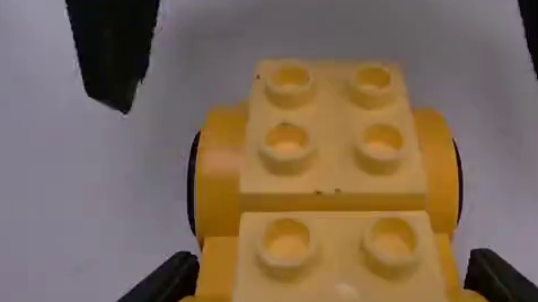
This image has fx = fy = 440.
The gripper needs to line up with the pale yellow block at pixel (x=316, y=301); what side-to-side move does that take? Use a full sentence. Centering the tool tip on the pale yellow block at pixel (x=316, y=301) calls for a sideways translation of 0.4 centimetres to the left.
